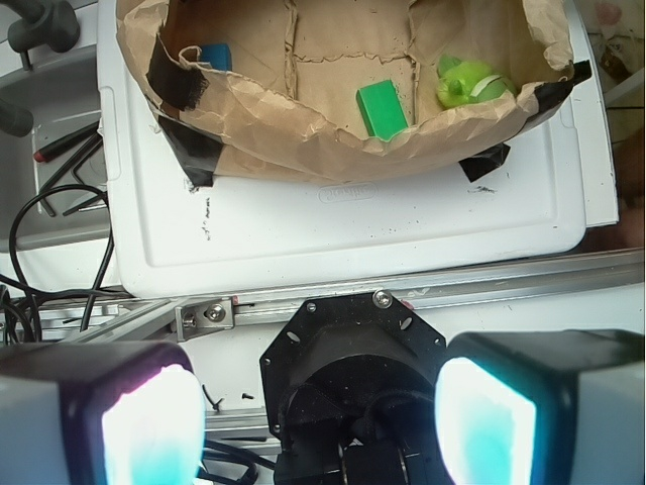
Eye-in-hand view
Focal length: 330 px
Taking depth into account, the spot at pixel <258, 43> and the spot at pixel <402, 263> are 22.9 centimetres apart.
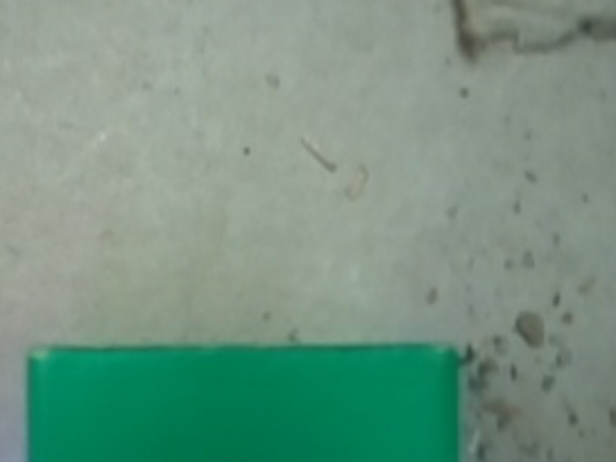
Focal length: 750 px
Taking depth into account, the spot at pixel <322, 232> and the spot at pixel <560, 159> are 2.3 centimetres apart.
